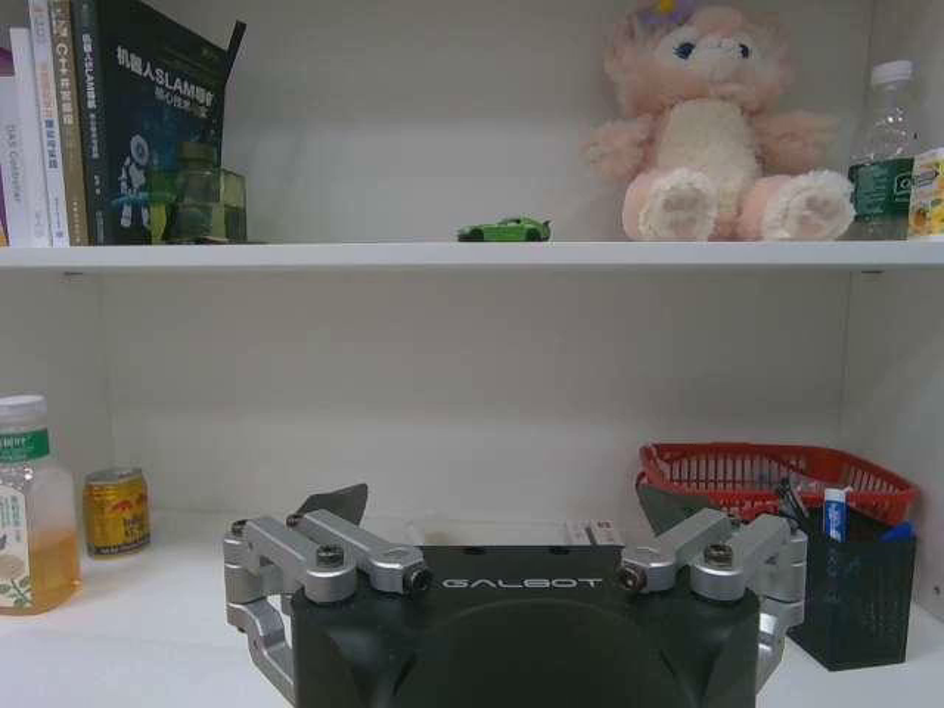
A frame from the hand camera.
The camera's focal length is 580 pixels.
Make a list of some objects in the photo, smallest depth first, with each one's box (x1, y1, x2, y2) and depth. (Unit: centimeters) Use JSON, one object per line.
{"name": "black pen holder", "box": [789, 509, 916, 671], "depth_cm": 46.6}
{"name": "green toy car", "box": [459, 217, 550, 243], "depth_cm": 50.3}
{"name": "blue and white marker", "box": [823, 488, 848, 541], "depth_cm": 50.8}
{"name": "clear plastic bottle", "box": [0, 395, 80, 615], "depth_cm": 54.4}
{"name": "book", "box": [50, 0, 88, 246], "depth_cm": 54.6}
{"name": "book", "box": [28, 0, 69, 248], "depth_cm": 54.7}
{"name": "pink plush toy", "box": [587, 0, 854, 242], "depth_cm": 55.3}
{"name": "clear plastic bottle", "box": [850, 60, 920, 240], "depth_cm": 55.3}
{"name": "book", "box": [10, 28, 52, 248], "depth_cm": 56.4}
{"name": "book", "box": [0, 77, 34, 246], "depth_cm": 57.4}
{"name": "book", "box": [74, 0, 229, 245], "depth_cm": 61.5}
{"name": "yellow drink can", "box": [83, 468, 150, 558], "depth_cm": 65.4}
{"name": "red plastic basket", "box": [639, 444, 917, 525], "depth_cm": 71.3}

